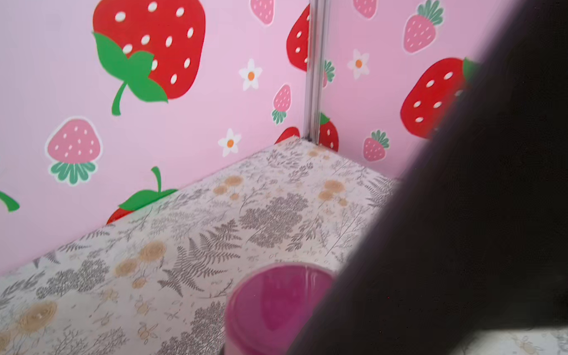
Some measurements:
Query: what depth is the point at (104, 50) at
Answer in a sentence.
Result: The camera sees the point at (104, 50) at a depth of 41.9 centimeters.
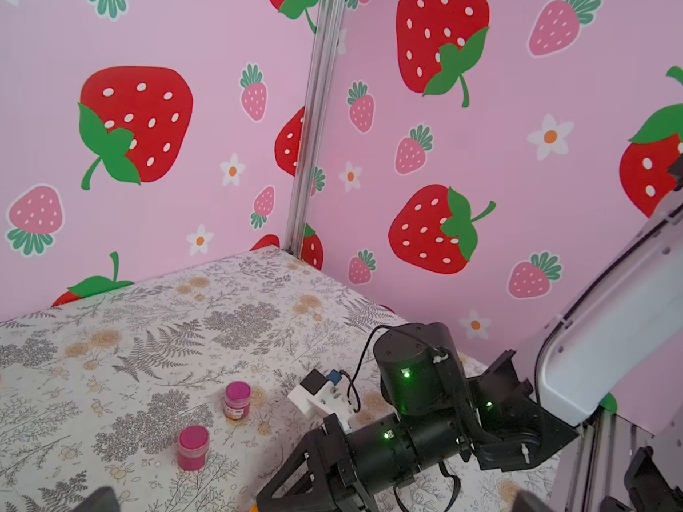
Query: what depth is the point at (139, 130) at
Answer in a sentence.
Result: The camera sees the point at (139, 130) at a depth of 60.1 centimeters.
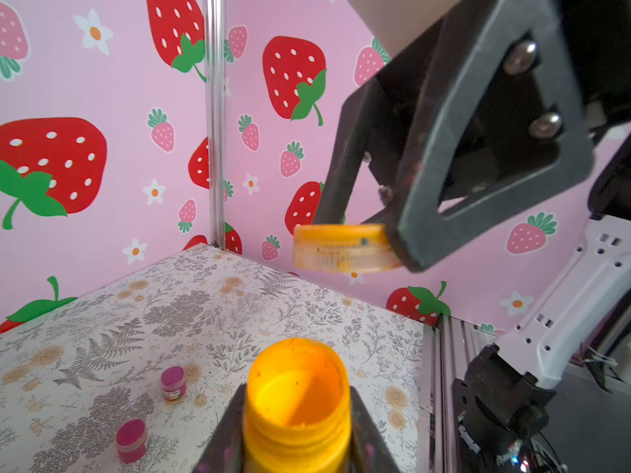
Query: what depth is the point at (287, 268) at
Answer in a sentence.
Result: The camera sees the point at (287, 268) at a depth of 81.6 centimeters.
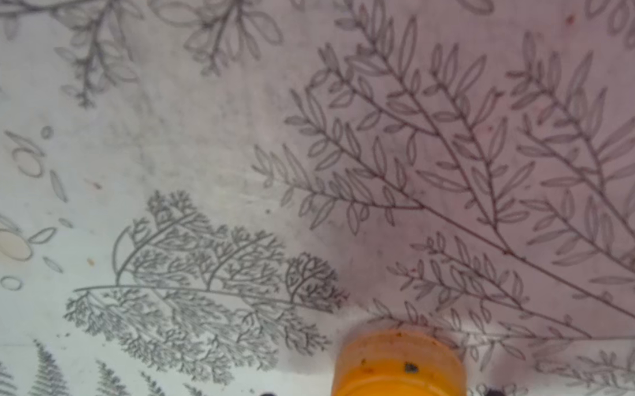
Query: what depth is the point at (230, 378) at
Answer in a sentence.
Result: The camera sees the point at (230, 378) at a depth of 10.8 centimeters.
